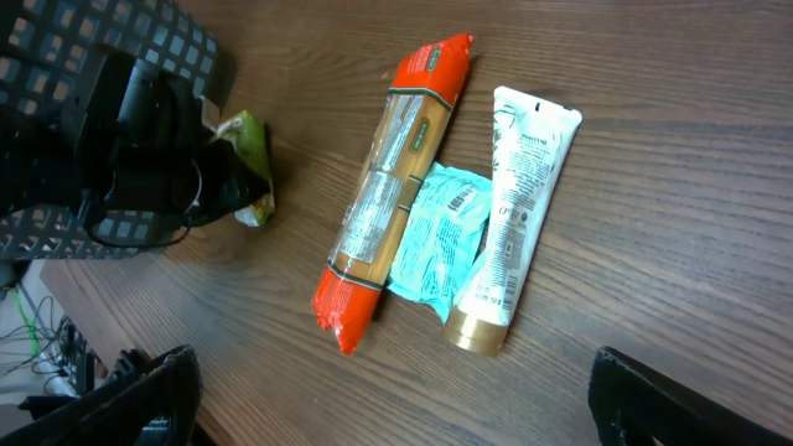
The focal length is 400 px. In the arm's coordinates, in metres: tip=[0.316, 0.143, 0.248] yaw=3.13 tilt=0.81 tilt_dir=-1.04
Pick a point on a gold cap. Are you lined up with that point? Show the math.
Gold cap: at (472, 333)
Where the gripper would land if lowered straight down: (549, 334)
Offset right in the image ≈ -0.050 m
Offset up in the image ≈ 0.000 m
Image right, in the arm's axes = (cos(yaw), sin(yaw)) = (cos(3.13), sin(3.13)) = (-1.000, 0.012)
Image up, in the arm's axes = (-sin(yaw), cos(yaw)) = (-0.012, -1.000)
Move = offset right * image right + offset up * image up = -0.050 * (-1.000, 0.012) + 0.000 * (-0.012, -1.000) = (0.050, -0.001) m
Goal = tip + move = (0.316, 0.143) + (0.050, -0.001) = (0.366, 0.142) m
Distance to move = sqrt(0.050^2 + (-0.001)^2) = 0.050 m
Lined up (within 0.02 m)? 0.050 >= 0.02, so no
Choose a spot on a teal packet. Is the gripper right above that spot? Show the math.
Teal packet: at (450, 211)
Where the gripper would land if lowered straight down: (549, 334)
Offset right in the image ≈ -0.069 m
Offset up in the image ≈ 0.102 m
Image right, in the arm's axes = (cos(yaw), sin(yaw)) = (cos(3.13), sin(3.13)) = (-1.000, 0.012)
Image up, in the arm's axes = (-sin(yaw), cos(yaw)) = (-0.012, -1.000)
Move = offset right * image right + offset up * image up = -0.069 * (-1.000, 0.012) + 0.102 * (-0.012, -1.000) = (0.068, -0.103) m
Goal = tip + move = (0.316, 0.143) + (0.068, -0.103) = (0.384, 0.040) m
Distance to move = sqrt(0.068^2 + (-0.103)^2) = 0.123 m
Lined up (within 0.02 m)? 0.123 >= 0.02, so no
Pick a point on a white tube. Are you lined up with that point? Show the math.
White tube: at (535, 125)
Where the gripper would land if lowered straight down: (549, 334)
Offset right in the image ≈ 0.008 m (measured parallel to the ground, though from here the point appears left of the landing spot)
Offset up in the image ≈ 0.160 m
Image right, in the arm's axes = (cos(yaw), sin(yaw)) = (cos(3.13), sin(3.13)) = (-1.000, 0.012)
Image up, in the arm's axes = (-sin(yaw), cos(yaw)) = (-0.012, -1.000)
Move = offset right * image right + offset up * image up = 0.008 * (-1.000, 0.012) + 0.160 * (-0.012, -1.000) = (-0.010, -0.160) m
Goal = tip + move = (0.316, 0.143) + (-0.010, -0.160) = (0.306, -0.017) m
Distance to move = sqrt((-0.010)^2 + (-0.160)^2) = 0.160 m
Lined up (within 0.02 m)? 0.160 >= 0.02, so no
